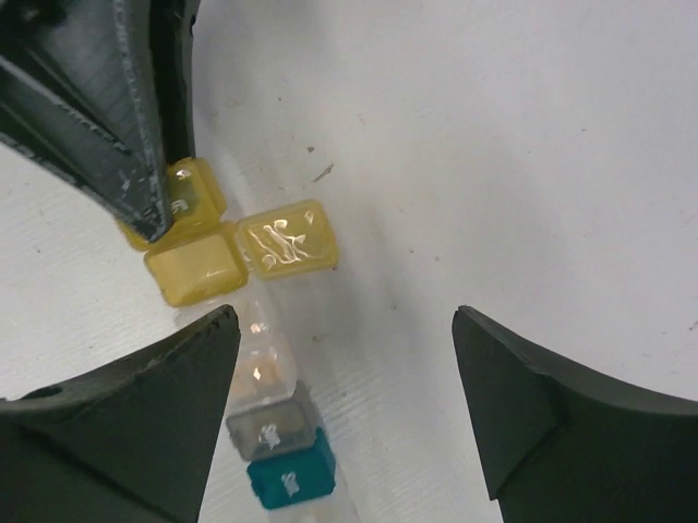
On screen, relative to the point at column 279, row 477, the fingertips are higher.
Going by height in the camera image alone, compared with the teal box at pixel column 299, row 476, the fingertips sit higher.
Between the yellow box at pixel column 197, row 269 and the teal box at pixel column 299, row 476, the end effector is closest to the yellow box.
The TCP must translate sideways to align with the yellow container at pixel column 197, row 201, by 0.060 m to the left.
